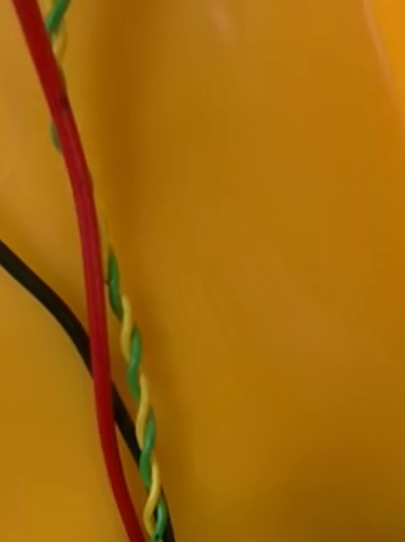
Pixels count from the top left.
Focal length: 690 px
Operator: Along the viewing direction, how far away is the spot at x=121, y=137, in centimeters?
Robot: ~6.9 centimeters
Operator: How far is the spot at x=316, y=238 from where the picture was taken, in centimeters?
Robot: ~7.4 centimeters
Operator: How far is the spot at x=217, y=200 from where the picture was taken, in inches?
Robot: ~2.8 inches
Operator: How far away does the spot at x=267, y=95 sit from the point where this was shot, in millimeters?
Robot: ~69 millimeters
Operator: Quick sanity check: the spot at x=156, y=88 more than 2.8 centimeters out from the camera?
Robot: yes
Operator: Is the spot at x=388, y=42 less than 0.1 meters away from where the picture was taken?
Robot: yes
